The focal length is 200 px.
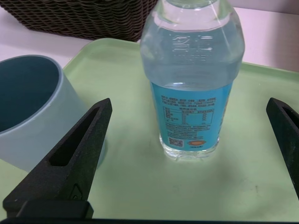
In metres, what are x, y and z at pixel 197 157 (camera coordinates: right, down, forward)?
(0.048, 0.045, 0.197)

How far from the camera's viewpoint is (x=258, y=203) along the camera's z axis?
168 millimetres

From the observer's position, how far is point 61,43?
1.184ft

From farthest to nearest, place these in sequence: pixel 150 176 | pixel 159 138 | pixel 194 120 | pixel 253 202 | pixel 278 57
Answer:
pixel 278 57 > pixel 159 138 > pixel 150 176 > pixel 253 202 > pixel 194 120

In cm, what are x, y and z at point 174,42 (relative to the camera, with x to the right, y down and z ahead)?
(1.3, -3.6, 10.2)

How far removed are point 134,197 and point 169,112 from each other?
3.89 inches

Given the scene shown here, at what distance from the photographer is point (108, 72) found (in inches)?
11.61

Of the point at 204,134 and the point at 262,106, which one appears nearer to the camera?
the point at 204,134

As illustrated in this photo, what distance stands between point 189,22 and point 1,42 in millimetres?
413

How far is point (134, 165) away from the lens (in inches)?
8.19

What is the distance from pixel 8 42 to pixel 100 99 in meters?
0.24

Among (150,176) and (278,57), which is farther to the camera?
(278,57)

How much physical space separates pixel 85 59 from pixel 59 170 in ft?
0.89

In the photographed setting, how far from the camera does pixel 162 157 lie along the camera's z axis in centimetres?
20.9

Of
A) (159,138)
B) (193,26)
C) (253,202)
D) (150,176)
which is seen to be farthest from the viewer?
(159,138)

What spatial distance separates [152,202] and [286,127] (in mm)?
136

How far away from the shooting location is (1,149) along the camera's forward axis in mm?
129

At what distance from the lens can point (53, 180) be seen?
70mm

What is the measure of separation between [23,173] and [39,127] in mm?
127

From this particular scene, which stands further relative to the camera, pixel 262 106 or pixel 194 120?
pixel 262 106

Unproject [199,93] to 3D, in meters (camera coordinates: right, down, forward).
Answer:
(0.030, -0.011, 0.118)

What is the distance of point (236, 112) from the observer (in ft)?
0.74

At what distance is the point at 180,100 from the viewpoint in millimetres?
125
